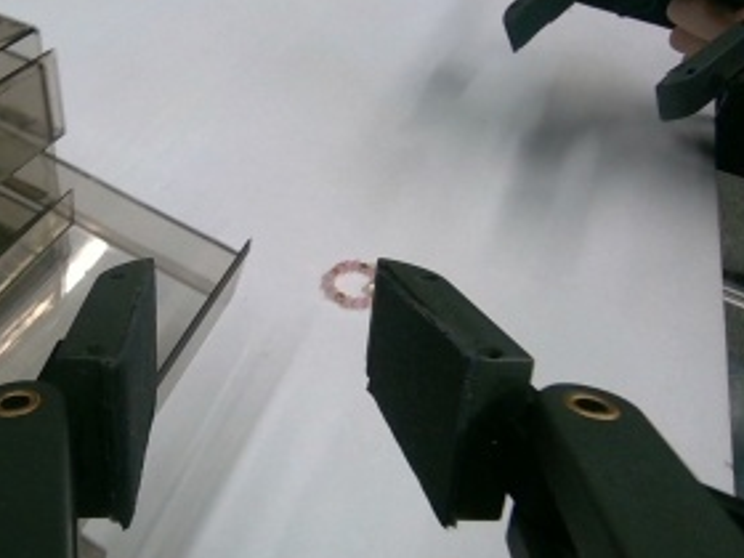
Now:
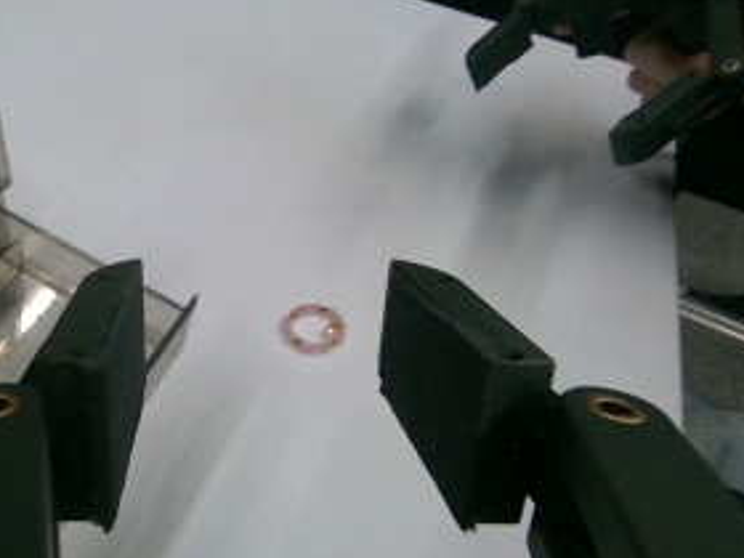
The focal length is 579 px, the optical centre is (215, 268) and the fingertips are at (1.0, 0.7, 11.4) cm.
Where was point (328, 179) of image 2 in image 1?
[364, 141]
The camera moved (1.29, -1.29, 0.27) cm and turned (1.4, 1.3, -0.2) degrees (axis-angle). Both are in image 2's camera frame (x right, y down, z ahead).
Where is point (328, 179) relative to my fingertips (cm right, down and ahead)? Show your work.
In image 1: (364, 141)
Lens distortion: small
Without the rotation = (364, 141) rotated by (-1.4, -1.3, 0.2) degrees = (350, 157)
Disparity in x = 350 - 328 = 22 px
Pixels from centre = 350 - 215 = 135 px
Depth = (focal length * move right - pixels from centre * move ahead) / disparity = (579 * 1.29 - 135 * 0.27) / 22 = (746.91 - 36.45) / 22 = 710.46 / 22 = 32.3 cm
Right of the camera = (x - centre x) * depth / focal length = (328 - 215) * 32.3 / 579 = 6.3 cm
Down from the camera = (y - centre y) * depth / focal length = (179 - 268) * 32.3 / 579 = -5.0 cm
From the fingertips = (right, down, depth) - fingertips = (6.3, -5.0, 32.3) - (1.0, 0.7, 11.4) = (5.3, -5.7, 20.9) cm
Would the fingertips close on that exact spot? no
